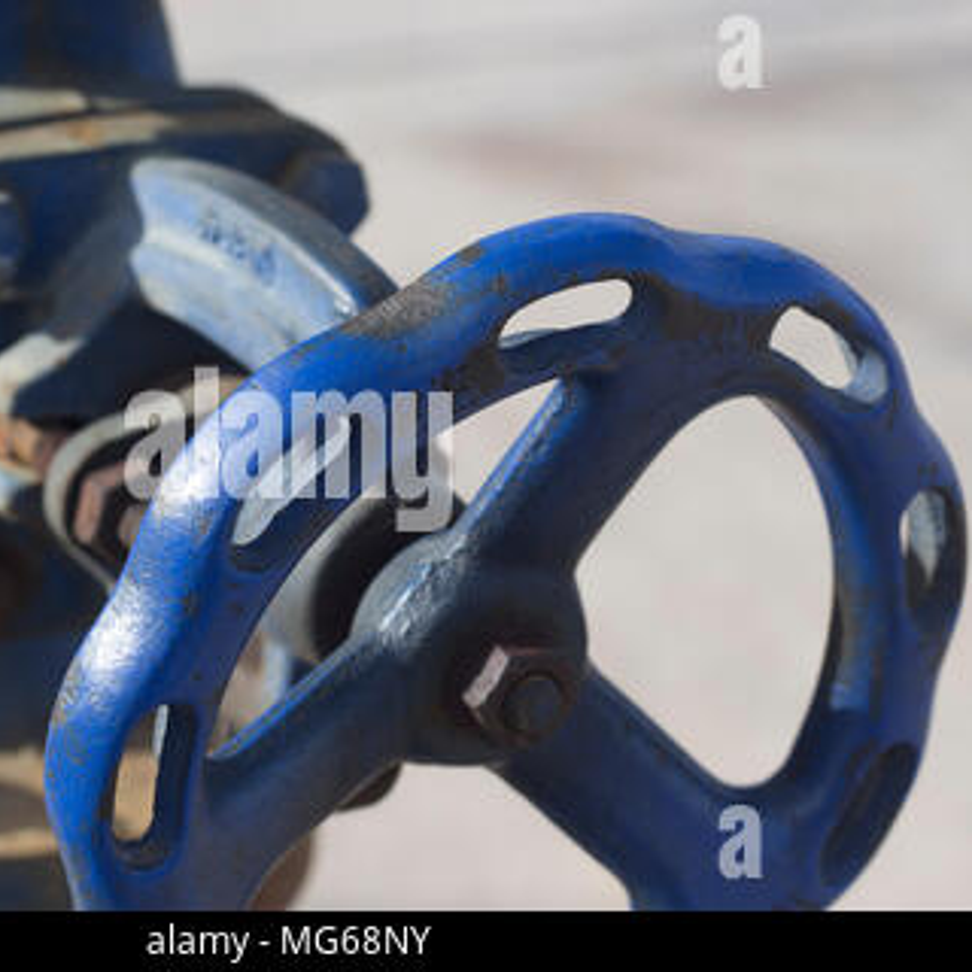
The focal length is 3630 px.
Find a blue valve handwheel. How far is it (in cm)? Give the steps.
Position in the image: (523, 590)
Edges: (50, 754), (934, 444)
Size in the image = √((934 - 50)² + (754 - 444)²) = 937 px
Real size ≈ 19.7 cm
Depth = focal length × real size / size in the image = 3630 × 19.7 / 937 = 76.3 cm
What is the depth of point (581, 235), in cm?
73.4
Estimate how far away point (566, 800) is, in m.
0.805
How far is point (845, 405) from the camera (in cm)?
78.7
